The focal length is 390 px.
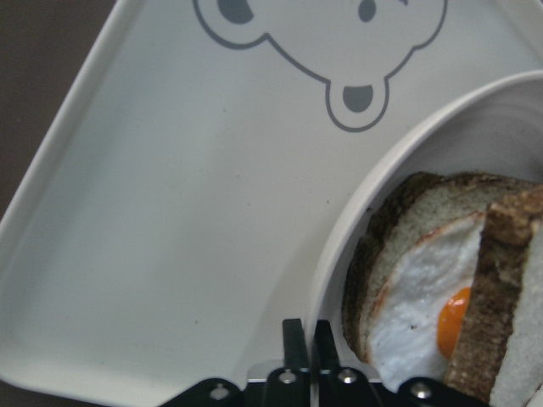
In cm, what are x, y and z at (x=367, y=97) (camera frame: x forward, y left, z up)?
(19.1, -4.6, 5.2)

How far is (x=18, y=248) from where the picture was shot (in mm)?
147

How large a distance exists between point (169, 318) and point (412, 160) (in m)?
0.128

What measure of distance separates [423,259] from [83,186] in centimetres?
13.7

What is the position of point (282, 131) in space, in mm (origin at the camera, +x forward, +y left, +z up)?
(178, -4, 34)

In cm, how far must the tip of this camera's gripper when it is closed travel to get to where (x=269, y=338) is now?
4.6

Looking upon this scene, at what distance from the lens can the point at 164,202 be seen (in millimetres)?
165

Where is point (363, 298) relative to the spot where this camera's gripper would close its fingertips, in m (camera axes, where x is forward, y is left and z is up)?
(0.004, -0.025, 0.018)

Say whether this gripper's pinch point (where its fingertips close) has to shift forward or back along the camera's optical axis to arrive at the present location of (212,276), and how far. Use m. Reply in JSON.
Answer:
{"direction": "forward", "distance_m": 0.021}

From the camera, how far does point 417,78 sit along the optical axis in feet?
0.654

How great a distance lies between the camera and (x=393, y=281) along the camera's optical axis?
160 mm

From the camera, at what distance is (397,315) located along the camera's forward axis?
0.535ft

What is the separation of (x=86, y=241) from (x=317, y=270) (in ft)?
0.306

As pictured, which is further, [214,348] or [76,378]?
[214,348]

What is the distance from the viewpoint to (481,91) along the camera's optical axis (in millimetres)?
158

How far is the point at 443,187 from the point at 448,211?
0.40 inches

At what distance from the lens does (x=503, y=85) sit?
157mm

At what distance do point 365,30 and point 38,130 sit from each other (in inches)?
5.68

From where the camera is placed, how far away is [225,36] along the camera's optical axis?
6.28 inches

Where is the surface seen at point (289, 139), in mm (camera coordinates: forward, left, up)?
(180, -7, 30)

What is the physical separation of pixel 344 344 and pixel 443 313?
0.154 feet

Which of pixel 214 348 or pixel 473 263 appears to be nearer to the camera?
pixel 473 263

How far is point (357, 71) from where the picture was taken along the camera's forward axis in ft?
0.609

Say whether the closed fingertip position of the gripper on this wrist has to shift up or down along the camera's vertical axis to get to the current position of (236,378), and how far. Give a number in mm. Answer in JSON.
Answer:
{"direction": "down", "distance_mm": 31}

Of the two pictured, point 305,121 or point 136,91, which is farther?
point 305,121
